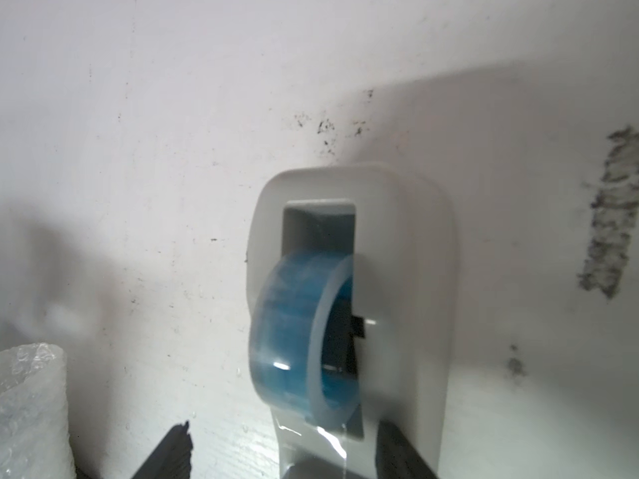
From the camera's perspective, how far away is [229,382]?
0.167 metres

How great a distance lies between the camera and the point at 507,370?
11.6cm

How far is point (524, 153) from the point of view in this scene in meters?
0.118

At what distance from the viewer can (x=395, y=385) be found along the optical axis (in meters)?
0.089

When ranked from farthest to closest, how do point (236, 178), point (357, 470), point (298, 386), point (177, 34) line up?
point (177, 34) > point (236, 178) > point (357, 470) > point (298, 386)

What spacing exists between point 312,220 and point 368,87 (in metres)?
0.070

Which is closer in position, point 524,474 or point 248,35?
point 524,474

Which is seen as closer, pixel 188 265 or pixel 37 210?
pixel 188 265

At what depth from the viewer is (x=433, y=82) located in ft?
0.431

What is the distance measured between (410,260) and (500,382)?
0.063 meters

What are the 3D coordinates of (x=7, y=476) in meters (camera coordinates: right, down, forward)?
(-0.157, 0.112, 0.149)

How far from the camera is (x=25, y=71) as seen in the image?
293 millimetres

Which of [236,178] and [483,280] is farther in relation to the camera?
[236,178]

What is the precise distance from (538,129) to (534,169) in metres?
0.012

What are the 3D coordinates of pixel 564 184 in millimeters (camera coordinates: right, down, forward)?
(75, -15, 113)

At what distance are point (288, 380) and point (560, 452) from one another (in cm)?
9.1

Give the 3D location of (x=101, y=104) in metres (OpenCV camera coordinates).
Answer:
(-0.159, -0.091, 0.232)

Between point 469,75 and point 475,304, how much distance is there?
7.5 centimetres

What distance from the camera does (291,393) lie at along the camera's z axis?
8.0cm

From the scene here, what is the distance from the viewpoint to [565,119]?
11.4 cm

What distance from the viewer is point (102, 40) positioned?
0.234 meters

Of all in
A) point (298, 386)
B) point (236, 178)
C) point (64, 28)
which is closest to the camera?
point (298, 386)
